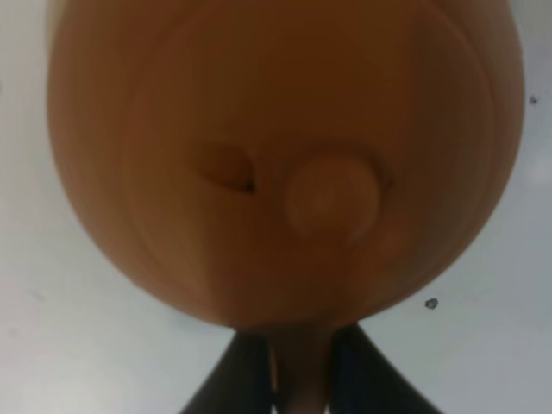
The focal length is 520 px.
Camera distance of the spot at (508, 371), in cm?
21 cm from the camera.
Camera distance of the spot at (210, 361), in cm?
19 cm from the camera.
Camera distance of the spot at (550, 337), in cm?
20 cm from the camera.
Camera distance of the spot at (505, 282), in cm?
19 cm from the camera.
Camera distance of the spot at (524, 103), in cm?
15 cm from the camera.
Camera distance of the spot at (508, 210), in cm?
17 cm from the camera.
